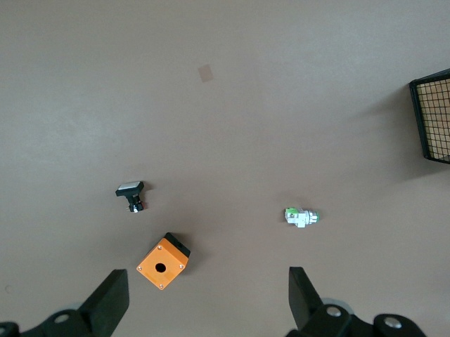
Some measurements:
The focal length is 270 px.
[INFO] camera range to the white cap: 55 cm.
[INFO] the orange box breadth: 9 cm.
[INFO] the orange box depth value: 54 cm.
